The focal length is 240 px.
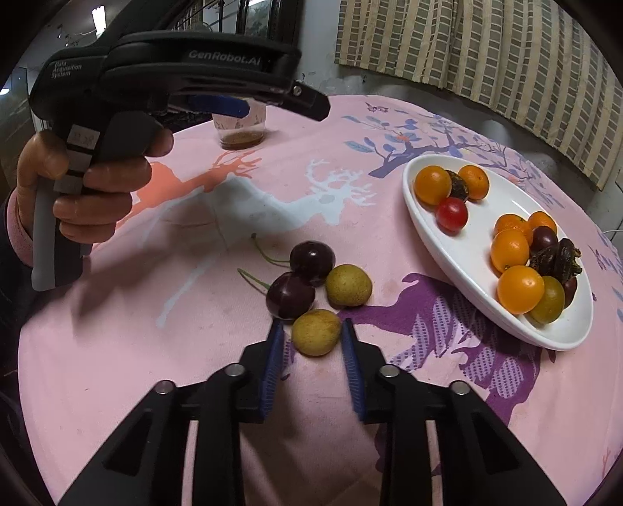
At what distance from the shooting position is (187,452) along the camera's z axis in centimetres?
8.2

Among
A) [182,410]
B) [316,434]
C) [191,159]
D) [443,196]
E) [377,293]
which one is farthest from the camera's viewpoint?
[191,159]

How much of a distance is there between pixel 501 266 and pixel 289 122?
0.382 metres

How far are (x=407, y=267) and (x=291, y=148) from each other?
222 millimetres

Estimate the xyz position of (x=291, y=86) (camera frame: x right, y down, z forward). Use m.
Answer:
(-0.010, -0.080, 0.085)

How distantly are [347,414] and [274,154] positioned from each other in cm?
28.2

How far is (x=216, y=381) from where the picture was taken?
70mm

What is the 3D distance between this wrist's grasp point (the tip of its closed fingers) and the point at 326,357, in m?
0.016

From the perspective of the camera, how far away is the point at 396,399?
62 mm

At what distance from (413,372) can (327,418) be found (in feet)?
0.181

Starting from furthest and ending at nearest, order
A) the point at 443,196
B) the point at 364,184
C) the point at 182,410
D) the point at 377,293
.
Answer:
1. the point at 364,184
2. the point at 443,196
3. the point at 377,293
4. the point at 182,410

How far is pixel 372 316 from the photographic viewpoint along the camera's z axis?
143 millimetres

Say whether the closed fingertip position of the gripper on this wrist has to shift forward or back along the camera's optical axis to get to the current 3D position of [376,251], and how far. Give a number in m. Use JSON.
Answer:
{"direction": "forward", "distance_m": 0.048}

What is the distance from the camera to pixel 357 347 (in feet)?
0.313

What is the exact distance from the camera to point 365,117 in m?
0.416

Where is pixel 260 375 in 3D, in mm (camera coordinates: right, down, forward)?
(-19, 39, 77)

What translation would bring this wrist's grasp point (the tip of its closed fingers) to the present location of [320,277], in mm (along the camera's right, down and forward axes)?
(3, -29, 13)

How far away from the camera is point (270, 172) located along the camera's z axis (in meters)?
0.246

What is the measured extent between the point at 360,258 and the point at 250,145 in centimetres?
24.6

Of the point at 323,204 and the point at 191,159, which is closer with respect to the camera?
the point at 323,204

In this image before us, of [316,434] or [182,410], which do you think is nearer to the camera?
[182,410]

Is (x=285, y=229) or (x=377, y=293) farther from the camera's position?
(x=285, y=229)

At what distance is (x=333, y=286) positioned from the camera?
0.453 ft

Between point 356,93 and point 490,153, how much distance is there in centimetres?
102.3

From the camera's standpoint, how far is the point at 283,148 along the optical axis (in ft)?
0.947

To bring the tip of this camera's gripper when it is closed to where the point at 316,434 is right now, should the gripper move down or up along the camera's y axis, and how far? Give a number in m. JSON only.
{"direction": "down", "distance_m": 0.046}

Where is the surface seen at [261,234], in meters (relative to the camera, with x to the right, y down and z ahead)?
(-0.040, -0.024, 0.184)
